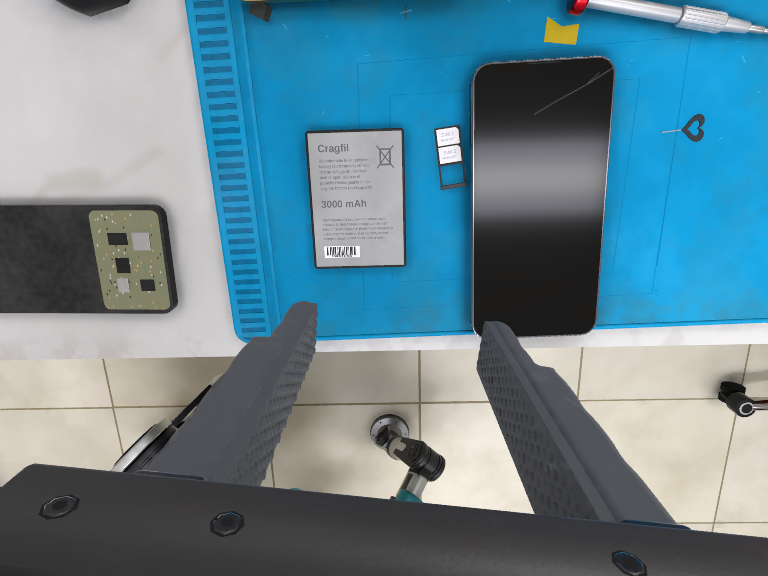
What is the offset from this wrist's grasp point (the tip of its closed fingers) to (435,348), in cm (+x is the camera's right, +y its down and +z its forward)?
(2.7, 1.8, 9.3)

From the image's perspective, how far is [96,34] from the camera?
0.254 m

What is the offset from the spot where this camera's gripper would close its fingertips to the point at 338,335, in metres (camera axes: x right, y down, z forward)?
(-0.036, 0.009, 0.089)

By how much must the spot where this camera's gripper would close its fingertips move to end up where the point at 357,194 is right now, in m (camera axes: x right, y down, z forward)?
(-0.022, -0.076, 0.060)

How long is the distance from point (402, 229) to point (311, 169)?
0.063m

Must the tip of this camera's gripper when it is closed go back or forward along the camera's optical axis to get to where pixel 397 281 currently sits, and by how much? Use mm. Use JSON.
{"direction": "forward", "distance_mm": 78}

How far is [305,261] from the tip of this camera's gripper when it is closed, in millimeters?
101

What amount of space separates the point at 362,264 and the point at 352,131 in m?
0.077

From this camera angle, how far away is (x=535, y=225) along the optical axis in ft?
0.866

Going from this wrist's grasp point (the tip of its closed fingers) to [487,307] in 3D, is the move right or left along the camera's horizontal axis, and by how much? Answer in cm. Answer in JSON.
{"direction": "right", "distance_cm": 5.6}

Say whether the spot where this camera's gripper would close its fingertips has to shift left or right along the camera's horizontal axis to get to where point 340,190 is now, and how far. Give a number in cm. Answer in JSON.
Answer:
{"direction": "left", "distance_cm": 3.2}

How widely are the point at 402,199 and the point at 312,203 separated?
5.3 centimetres

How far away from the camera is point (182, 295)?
294 mm

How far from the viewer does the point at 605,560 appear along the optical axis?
67mm

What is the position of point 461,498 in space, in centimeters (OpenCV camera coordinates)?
(21.2, 57.7, 125.9)

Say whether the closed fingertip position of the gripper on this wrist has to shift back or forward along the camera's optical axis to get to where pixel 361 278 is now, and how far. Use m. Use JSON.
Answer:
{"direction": "forward", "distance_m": 0.078}

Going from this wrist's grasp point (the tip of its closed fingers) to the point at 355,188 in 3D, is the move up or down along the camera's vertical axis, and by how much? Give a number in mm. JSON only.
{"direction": "up", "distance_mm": 80}

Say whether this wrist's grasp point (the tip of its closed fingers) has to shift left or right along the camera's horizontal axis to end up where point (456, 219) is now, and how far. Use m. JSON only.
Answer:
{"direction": "right", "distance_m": 0.037}

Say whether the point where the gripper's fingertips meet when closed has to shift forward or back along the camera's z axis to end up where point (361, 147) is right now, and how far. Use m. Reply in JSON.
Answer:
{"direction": "forward", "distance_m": 0.053}

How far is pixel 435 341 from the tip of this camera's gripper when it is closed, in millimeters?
97
